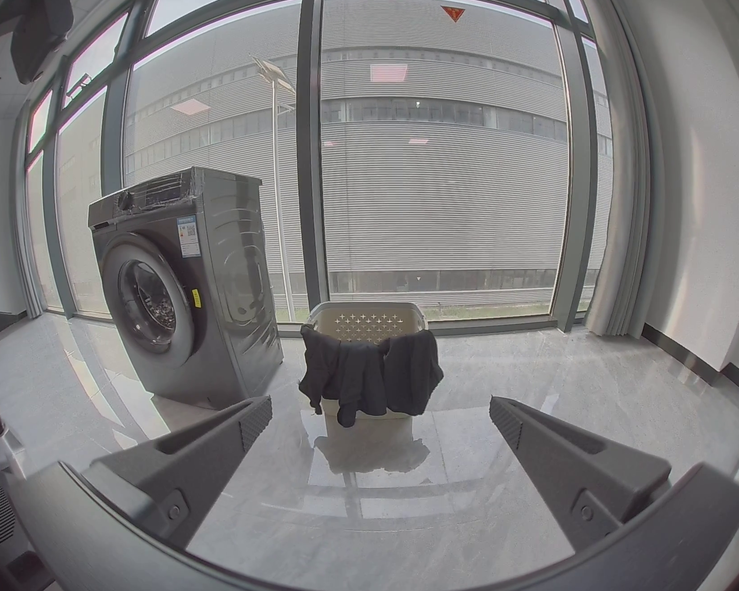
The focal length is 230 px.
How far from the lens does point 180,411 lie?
0.727m

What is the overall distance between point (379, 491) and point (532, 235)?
4.549 feet

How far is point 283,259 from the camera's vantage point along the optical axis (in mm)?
1204

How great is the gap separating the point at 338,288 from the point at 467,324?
2.481ft

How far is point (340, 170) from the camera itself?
1046 millimetres

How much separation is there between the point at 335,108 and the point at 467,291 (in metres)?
1.188

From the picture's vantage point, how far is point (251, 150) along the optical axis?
39.28 inches

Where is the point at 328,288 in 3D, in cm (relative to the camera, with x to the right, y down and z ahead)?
(-22.2, -3.5, 126.3)

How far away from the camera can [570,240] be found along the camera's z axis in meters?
1.069

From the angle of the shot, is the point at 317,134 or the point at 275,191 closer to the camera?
the point at 317,134

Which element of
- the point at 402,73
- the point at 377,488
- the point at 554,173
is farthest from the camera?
the point at 554,173

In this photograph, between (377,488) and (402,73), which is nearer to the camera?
(377,488)

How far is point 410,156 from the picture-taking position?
1.012m

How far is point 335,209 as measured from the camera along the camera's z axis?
1116 mm

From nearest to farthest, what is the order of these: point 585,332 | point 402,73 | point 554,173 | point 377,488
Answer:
point 377,488
point 402,73
point 554,173
point 585,332

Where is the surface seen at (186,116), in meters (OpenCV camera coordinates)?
(-1.070, -1.017, 0.905)

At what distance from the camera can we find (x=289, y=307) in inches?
51.43

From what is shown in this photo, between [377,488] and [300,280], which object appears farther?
[300,280]

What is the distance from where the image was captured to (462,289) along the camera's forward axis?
4.123 feet

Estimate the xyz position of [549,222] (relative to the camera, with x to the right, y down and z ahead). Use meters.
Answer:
(1.038, -0.414, 1.096)

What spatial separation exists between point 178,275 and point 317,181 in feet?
2.388

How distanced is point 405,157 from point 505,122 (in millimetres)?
586

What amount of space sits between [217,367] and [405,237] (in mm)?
994
